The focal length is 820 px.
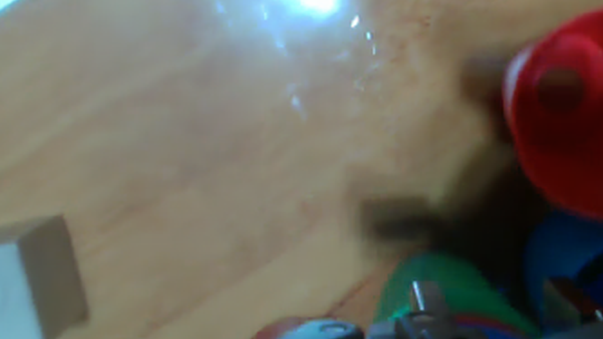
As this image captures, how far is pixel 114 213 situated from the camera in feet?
1.31

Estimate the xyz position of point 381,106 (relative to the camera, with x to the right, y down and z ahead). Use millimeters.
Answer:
(37, -30, 382)

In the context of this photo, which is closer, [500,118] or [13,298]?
[13,298]

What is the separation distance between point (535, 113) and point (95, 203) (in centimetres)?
21.3

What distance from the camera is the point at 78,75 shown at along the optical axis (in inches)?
15.40

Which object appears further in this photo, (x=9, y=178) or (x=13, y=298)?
(x=9, y=178)

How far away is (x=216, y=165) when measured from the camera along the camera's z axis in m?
0.39

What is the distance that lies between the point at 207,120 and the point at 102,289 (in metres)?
0.10

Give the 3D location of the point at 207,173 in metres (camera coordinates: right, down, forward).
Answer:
(-0.045, 0.002, 0.394)

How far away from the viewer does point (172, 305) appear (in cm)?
40.6

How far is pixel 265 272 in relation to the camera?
1.312 feet

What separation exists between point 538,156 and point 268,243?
133 millimetres

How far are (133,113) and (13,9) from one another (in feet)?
0.24

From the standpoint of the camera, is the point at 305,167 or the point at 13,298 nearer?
the point at 13,298

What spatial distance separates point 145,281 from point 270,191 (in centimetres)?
7.5

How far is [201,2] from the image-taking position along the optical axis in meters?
0.38

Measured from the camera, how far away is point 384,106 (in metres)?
0.38

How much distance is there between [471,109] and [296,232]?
0.335 ft

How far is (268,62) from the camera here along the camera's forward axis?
0.38 meters

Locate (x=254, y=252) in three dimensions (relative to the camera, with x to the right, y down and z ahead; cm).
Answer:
(-2.2, 4.0, 39.9)

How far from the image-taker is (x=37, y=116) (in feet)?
1.30
